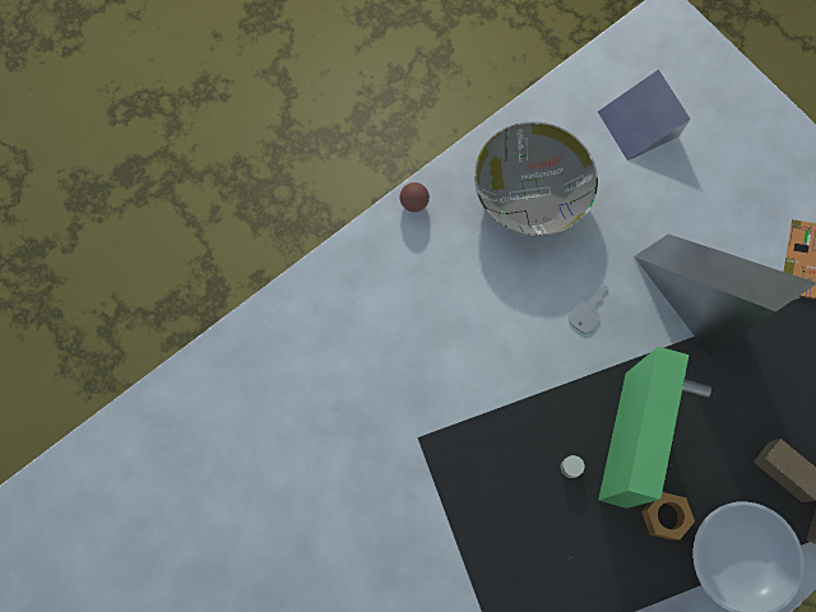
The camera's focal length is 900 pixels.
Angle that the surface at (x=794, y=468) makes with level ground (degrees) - 0°
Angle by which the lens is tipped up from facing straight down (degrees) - 16°
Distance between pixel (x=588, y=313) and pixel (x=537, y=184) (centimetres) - 14.6 cm
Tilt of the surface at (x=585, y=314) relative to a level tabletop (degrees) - 0°
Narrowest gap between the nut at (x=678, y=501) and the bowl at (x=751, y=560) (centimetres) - 0.6 cm
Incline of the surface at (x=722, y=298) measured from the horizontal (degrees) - 89°
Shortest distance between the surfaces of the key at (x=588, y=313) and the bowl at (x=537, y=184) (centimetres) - 6.9 cm
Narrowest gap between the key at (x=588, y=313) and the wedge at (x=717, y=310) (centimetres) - 4.2 cm
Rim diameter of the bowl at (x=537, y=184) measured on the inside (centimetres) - 12.0 cm
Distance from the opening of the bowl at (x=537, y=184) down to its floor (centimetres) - 3.8 cm
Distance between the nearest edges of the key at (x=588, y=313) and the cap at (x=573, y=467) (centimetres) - 12.4 cm
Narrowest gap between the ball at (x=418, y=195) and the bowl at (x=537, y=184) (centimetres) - 4.8 cm
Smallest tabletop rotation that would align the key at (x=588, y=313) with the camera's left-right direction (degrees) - 53°
